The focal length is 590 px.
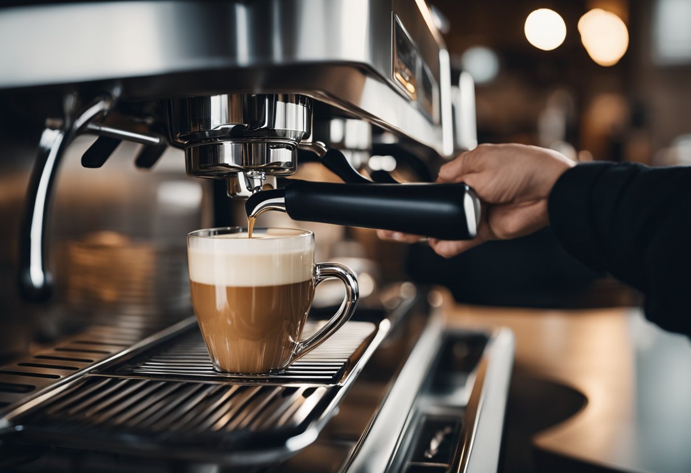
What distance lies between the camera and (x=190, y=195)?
2.41 ft

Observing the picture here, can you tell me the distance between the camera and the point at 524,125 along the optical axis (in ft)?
14.7

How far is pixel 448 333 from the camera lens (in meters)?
0.86

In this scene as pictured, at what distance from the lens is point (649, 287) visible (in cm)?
47

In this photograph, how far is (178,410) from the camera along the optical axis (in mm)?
357

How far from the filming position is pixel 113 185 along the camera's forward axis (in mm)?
645

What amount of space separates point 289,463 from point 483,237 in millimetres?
335

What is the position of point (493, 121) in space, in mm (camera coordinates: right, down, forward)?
(1121, -867, 4484)

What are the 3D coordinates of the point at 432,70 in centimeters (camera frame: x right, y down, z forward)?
(9, -17, 60)

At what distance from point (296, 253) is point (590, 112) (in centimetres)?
455

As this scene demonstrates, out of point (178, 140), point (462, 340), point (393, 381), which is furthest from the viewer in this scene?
point (462, 340)

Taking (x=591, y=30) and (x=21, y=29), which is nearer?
(x=21, y=29)

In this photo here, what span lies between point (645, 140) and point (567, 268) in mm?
3342

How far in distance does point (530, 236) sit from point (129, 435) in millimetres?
1334

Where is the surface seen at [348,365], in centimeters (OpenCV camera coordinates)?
(0, 10, 44)

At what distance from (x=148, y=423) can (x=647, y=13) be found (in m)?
4.99

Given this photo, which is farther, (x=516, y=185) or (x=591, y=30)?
(x=591, y=30)

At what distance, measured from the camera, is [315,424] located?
1.08ft

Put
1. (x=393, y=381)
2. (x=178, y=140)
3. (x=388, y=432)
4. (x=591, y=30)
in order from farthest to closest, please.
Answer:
(x=591, y=30)
(x=393, y=381)
(x=388, y=432)
(x=178, y=140)

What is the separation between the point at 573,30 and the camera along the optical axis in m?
4.27

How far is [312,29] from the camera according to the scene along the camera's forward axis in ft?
1.01

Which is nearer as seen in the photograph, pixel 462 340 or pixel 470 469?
pixel 470 469

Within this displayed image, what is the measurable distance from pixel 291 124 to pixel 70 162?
309 mm
